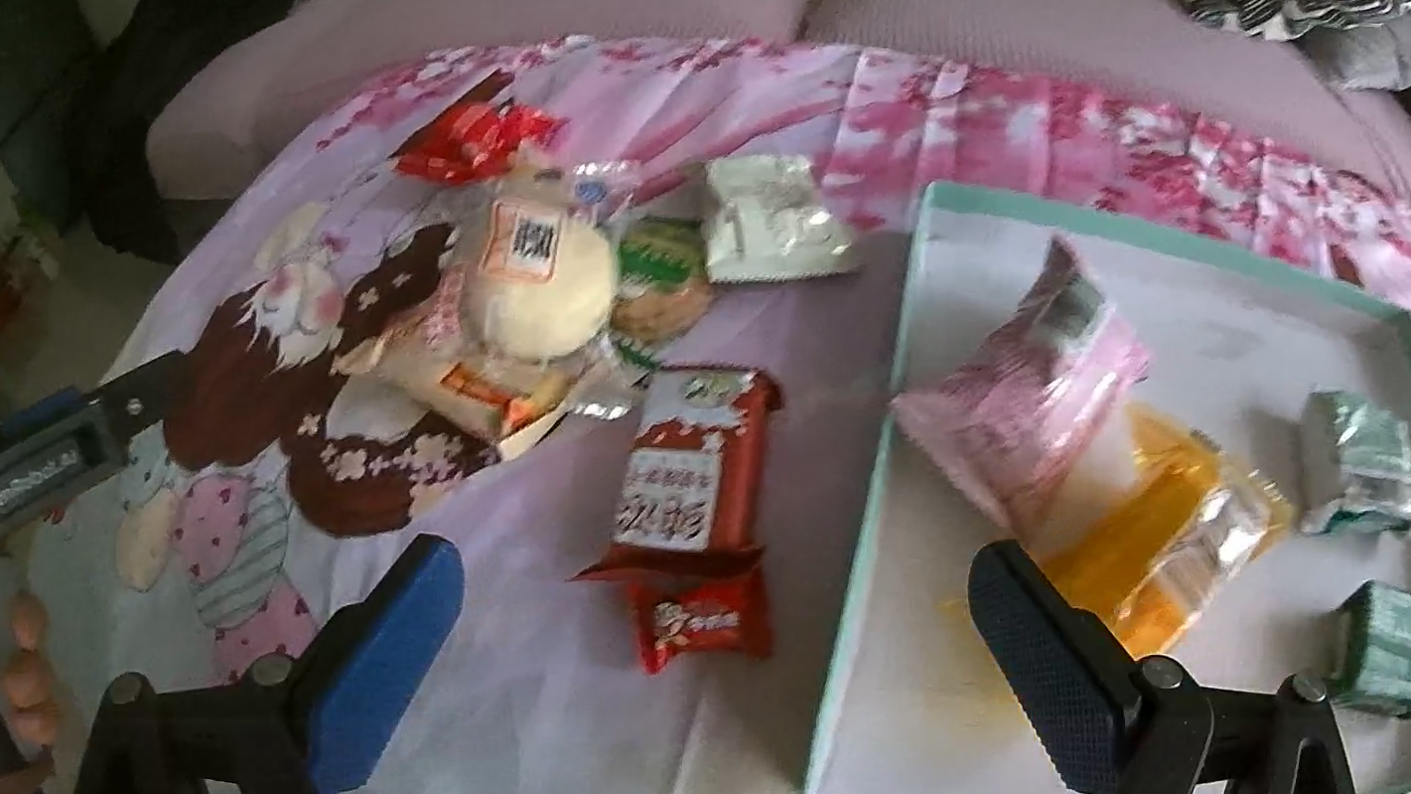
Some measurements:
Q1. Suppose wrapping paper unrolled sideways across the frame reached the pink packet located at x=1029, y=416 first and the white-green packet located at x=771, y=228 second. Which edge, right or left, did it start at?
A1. Right

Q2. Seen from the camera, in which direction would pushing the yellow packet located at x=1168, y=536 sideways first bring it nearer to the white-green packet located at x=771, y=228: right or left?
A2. Left

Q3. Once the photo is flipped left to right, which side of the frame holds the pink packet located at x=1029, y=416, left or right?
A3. Left

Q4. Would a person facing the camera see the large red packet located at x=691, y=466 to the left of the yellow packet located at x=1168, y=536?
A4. No

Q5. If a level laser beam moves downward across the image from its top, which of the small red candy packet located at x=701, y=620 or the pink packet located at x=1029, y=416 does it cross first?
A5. The pink packet

